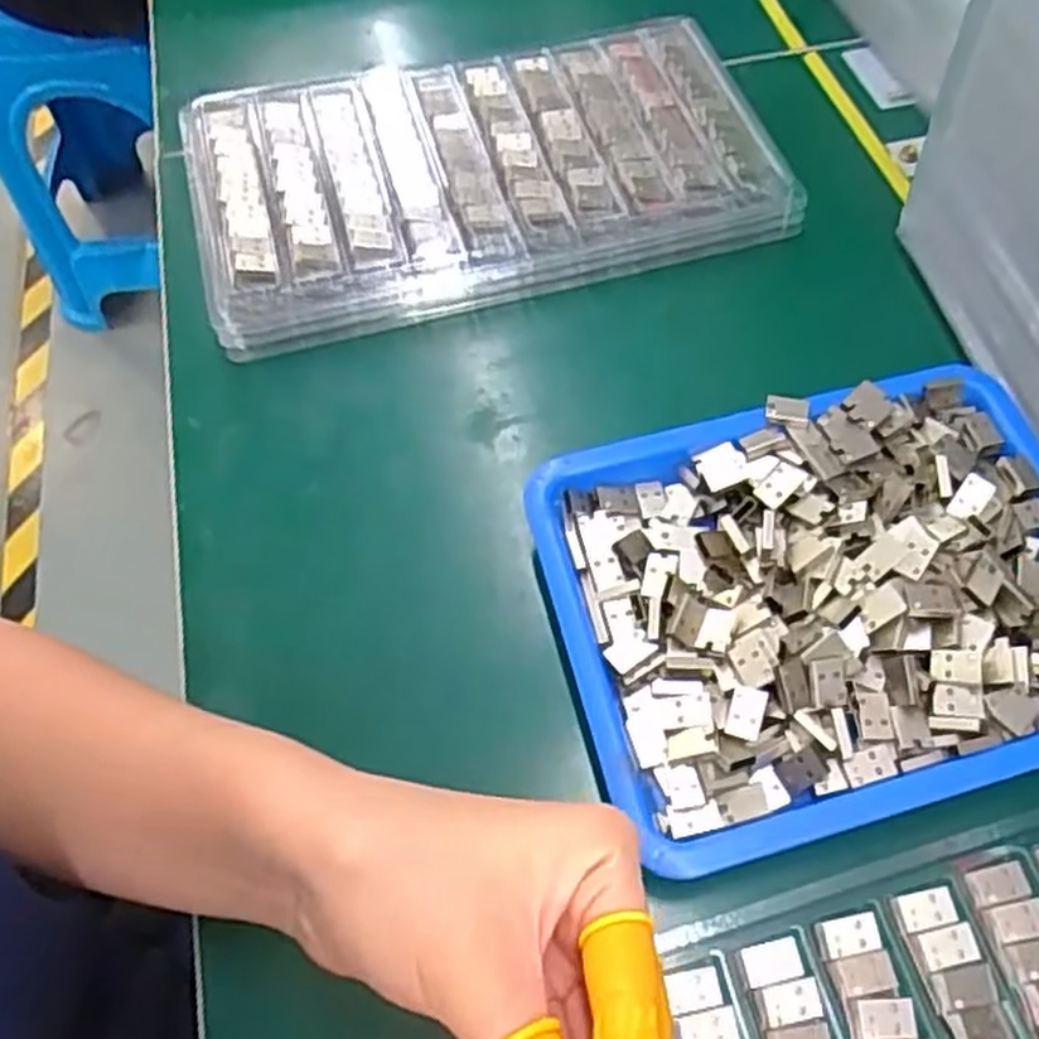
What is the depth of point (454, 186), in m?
0.480
